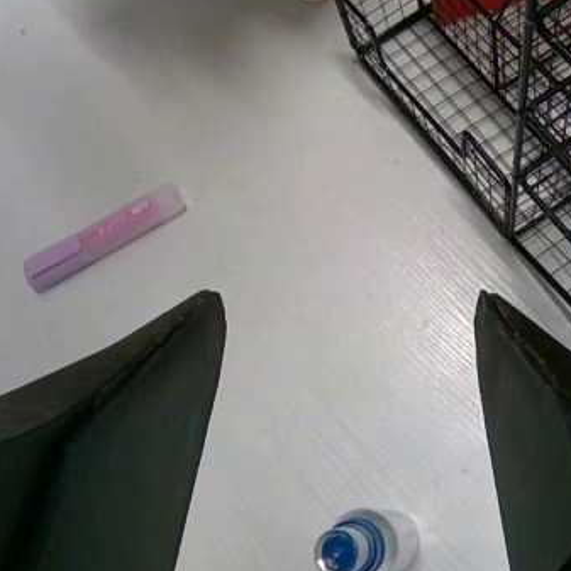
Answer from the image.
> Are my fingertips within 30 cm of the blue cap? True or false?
True.
